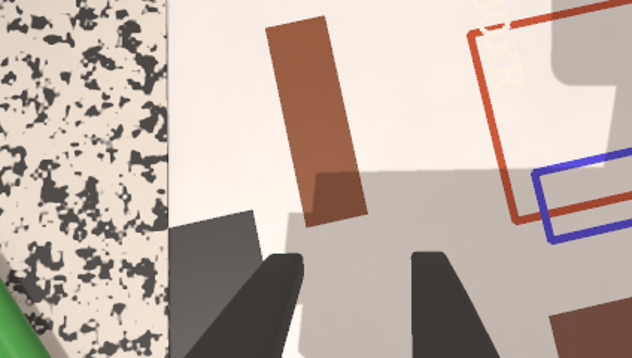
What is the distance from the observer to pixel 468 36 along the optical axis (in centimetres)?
21.8

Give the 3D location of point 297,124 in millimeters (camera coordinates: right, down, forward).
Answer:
(-5, -16, 220)

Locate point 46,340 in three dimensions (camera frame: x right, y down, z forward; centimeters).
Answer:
(-7.5, 4.5, 21.9)

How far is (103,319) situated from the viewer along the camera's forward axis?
218 mm

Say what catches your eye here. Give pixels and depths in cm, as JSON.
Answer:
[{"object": "pen", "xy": [21, 351], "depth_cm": 20.9}]

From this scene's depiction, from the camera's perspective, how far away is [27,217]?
22.4 centimetres

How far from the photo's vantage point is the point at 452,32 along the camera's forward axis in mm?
219

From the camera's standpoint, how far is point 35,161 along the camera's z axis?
0.742 ft

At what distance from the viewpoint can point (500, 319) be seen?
0.207m

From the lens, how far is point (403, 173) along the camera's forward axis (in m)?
0.215

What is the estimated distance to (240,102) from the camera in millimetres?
223
